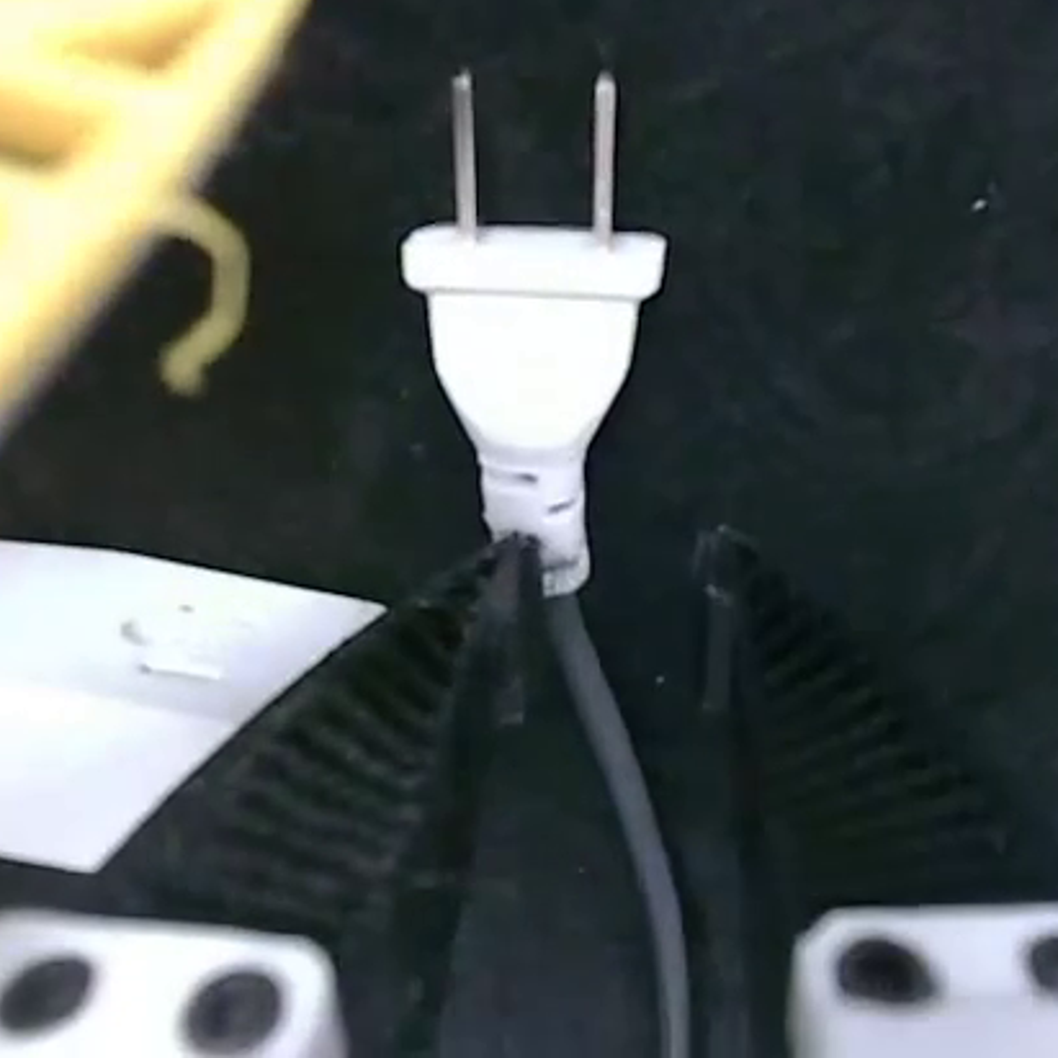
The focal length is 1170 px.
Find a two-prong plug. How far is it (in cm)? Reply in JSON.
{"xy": [534, 312], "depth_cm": 11.0}
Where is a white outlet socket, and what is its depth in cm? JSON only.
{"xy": [78, 698], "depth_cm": 10.4}
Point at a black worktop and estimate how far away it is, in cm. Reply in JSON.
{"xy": [1056, 209], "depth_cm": 11.3}
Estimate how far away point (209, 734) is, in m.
0.103
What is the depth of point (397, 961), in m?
0.084
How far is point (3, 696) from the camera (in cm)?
10.5
